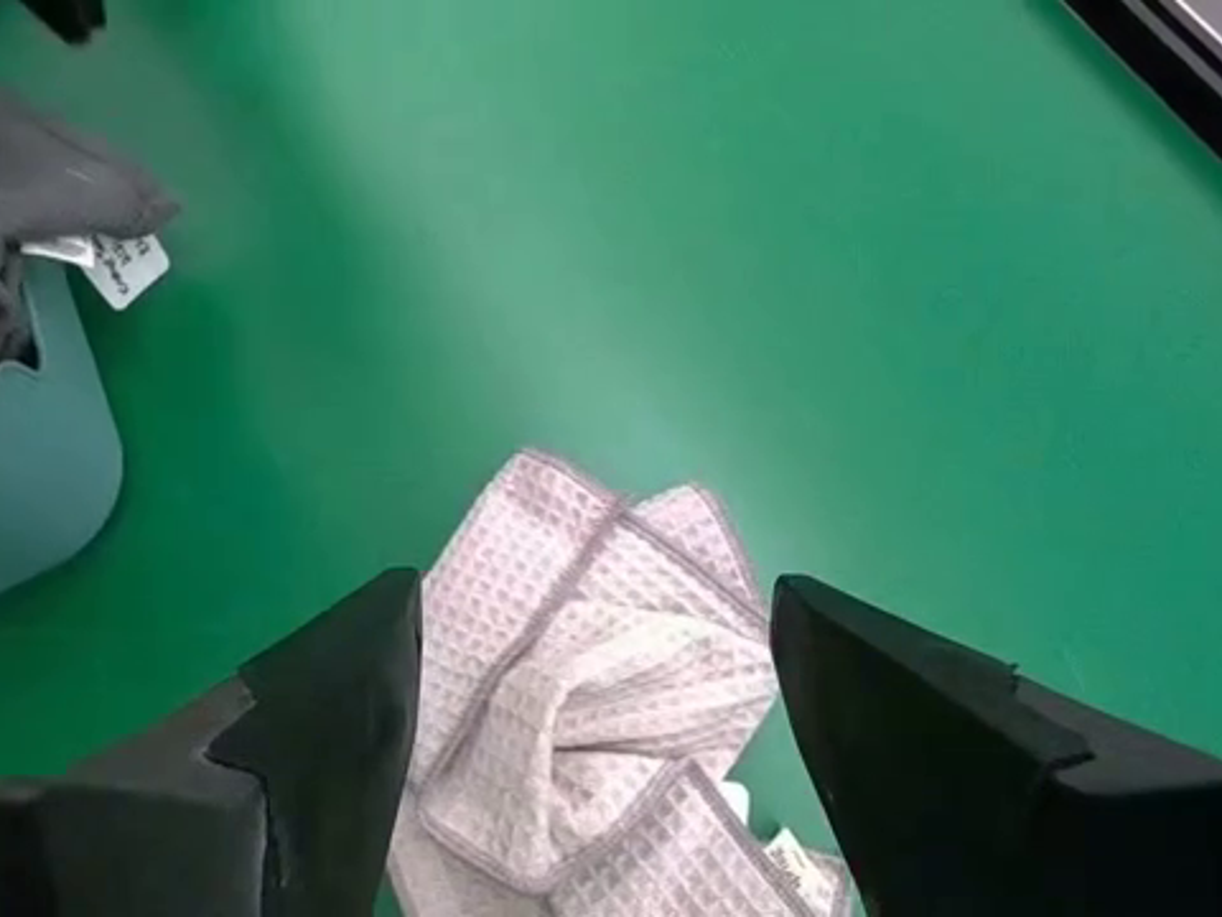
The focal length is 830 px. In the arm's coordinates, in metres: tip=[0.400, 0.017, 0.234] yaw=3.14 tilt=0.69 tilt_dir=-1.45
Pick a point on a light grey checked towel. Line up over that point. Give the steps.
Light grey checked towel: pixel (596, 696)
Spot straight below the gripper: (612, 692)
Error right in the picture ≈ -0.005 m
Error up in the picture ≈ -0.001 m
Picture right, in the arm's axes = (cos(yaw), sin(yaw)) = (cos(3.14), sin(3.14)) = (-1.000, 0.002)
Picture up, in the arm's axes = (-sin(yaw), cos(yaw)) = (-0.002, -1.000)
Move = error right * picture right + error up * picture up = -0.005 * (-1.000, 0.002) + (-0.001) * (-0.002, -1.000) = (0.005, 0.001) m
Target = tip + move = (0.400, 0.017) + (0.005, 0.001) = (0.405, 0.018) m
Length of the move = sqrt(0.005^2 + 0.001^2) = 0.005 m
Already lined up (within 0.02 m)? 0.005 < 0.02, so yes
